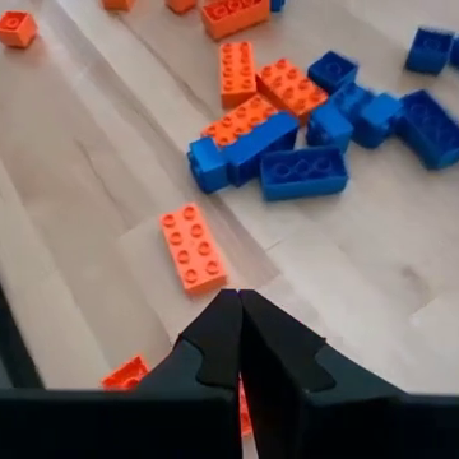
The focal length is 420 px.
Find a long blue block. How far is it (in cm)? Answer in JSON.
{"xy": [439, 139], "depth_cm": 31.9}
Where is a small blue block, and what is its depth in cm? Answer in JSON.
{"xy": [427, 58], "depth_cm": 35.7}
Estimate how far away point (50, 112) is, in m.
0.41
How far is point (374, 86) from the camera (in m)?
0.37
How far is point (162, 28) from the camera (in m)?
0.44
